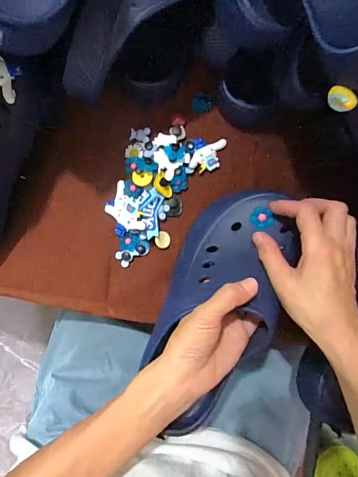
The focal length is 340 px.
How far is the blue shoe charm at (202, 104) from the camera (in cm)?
43.3
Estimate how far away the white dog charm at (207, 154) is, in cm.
42.2
